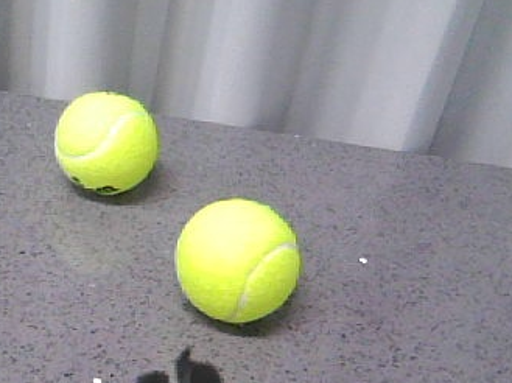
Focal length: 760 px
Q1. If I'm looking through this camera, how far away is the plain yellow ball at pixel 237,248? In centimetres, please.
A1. 38.8

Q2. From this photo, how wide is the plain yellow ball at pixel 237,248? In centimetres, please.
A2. 6.5

